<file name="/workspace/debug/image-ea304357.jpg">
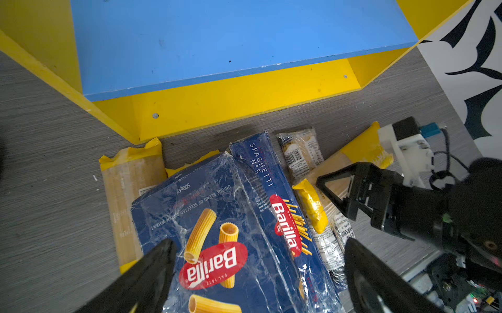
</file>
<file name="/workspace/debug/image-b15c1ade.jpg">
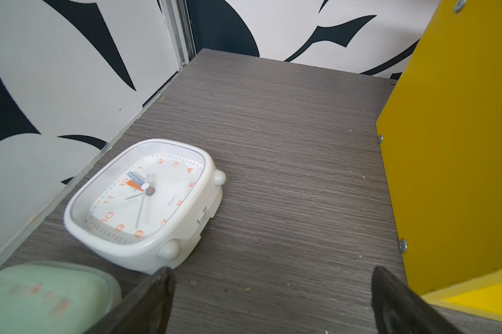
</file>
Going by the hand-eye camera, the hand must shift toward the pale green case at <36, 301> down.
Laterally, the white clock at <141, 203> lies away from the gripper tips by 8.9 centimeters left.
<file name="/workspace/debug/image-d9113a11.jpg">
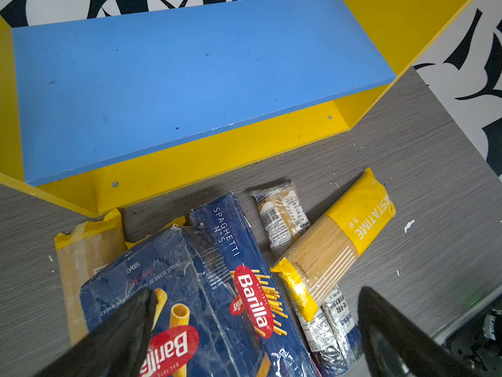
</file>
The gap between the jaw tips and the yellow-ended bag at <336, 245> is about 26.8 centimeters.
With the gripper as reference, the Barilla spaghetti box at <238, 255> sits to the left.
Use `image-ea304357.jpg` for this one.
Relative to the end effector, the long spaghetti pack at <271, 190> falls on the right.
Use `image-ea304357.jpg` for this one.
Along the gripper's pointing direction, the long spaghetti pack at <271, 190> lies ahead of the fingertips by 14.8 centimeters.
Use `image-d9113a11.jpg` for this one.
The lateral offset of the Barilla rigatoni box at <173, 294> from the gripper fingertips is 8.1 centimeters left.
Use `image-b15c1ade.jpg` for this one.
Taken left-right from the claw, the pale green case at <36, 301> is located 12.1 centimeters left.
